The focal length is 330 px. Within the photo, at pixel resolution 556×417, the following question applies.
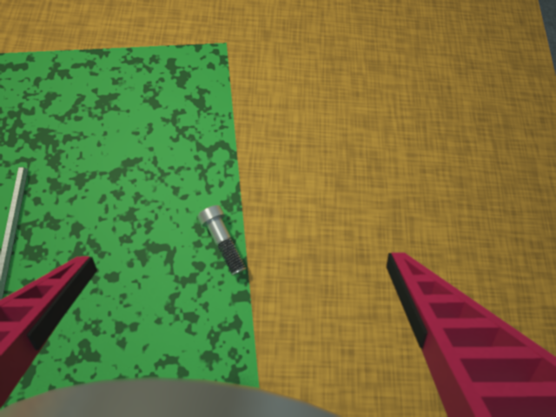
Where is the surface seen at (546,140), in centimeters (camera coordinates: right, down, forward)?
(19.8, -5.0, 24.6)

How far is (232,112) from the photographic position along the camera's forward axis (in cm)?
23.4

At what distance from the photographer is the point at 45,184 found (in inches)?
8.29

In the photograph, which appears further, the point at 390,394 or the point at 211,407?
the point at 390,394

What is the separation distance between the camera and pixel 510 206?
22.9cm

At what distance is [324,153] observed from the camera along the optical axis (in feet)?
0.757

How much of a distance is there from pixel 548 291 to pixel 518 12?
0.752ft

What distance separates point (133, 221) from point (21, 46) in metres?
0.157

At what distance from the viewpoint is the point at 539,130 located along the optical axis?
24.8 cm

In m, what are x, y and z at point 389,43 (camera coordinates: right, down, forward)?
(0.088, -0.129, 0.261)

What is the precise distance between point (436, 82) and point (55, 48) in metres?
0.282

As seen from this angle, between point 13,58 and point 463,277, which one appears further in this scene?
point 13,58

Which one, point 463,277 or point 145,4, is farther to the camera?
point 145,4

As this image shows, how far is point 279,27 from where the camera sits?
258 mm

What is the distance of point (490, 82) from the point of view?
0.257 m

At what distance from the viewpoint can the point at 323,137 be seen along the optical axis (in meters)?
0.234

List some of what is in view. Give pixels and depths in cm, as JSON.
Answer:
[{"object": "bolt", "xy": [221, 237], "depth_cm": 19.6}]

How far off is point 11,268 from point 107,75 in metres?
0.140
